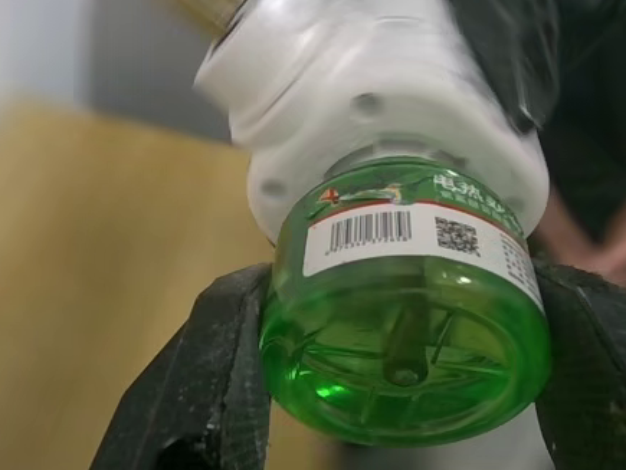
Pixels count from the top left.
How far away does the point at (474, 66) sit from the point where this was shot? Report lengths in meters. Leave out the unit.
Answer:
0.106
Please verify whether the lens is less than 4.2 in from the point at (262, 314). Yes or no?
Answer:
Yes.
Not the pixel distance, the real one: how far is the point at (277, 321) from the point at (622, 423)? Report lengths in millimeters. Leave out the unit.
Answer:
45
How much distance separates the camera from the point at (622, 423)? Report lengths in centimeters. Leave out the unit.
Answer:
6.2
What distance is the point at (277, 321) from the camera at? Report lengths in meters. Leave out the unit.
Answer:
0.081
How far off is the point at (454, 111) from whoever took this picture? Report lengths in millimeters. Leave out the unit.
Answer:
97
